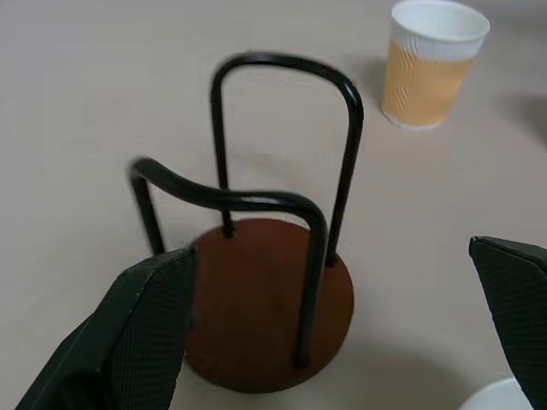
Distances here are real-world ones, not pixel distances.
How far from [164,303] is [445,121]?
32.6cm

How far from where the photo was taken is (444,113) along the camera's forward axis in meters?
0.331

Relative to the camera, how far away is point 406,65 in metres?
0.299

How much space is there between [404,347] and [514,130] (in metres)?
0.232

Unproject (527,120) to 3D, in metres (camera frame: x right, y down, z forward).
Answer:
(0.218, -0.073, 0.347)

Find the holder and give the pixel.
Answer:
(265, 300)

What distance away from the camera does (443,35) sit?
1.022ft

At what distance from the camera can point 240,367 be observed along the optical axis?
0.189m

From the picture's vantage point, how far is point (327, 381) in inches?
7.73

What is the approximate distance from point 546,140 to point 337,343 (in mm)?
263

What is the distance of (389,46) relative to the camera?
0.311 metres

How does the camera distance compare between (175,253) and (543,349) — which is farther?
(175,253)

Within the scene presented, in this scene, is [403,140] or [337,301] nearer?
[337,301]

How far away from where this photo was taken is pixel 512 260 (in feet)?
0.276

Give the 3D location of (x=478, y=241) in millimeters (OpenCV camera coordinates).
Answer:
(50, 9, 100)

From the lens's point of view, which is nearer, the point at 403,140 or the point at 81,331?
the point at 81,331

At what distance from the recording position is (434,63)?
287 millimetres
